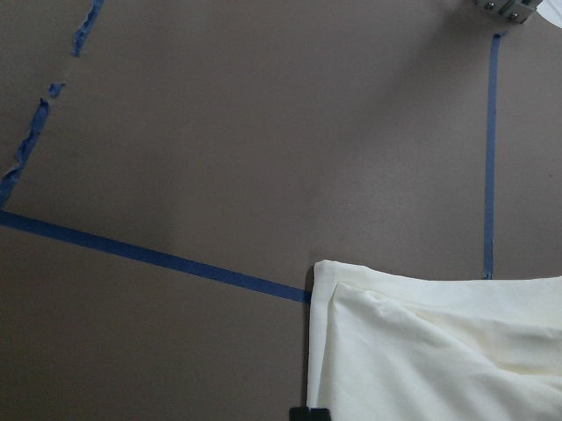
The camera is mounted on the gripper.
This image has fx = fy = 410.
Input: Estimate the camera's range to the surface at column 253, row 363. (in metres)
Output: Depth: 0.296 m.
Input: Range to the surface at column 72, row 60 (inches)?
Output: I'd estimate 13.1 in.
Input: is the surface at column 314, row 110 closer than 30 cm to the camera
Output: No.
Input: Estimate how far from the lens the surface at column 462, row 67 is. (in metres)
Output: 0.440 m or so.
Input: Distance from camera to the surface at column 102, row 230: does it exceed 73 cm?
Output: No.
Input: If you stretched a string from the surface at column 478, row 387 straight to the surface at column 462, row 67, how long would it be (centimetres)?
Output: Somewhere around 32.0 cm.
